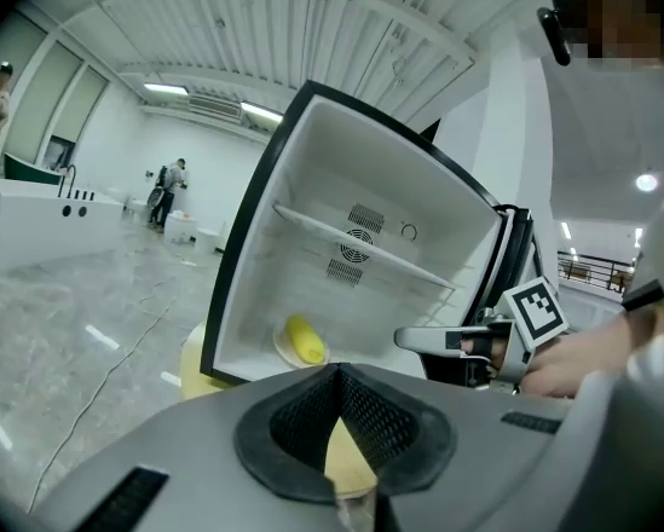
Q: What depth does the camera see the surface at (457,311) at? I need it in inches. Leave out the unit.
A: 11.6
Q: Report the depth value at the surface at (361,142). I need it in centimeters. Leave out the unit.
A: 25.8
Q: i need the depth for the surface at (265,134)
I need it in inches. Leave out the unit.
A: 126.2
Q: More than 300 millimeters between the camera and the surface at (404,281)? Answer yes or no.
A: yes
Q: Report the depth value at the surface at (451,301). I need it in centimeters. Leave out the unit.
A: 31.7
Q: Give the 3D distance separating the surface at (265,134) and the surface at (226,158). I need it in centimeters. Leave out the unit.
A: 91.9
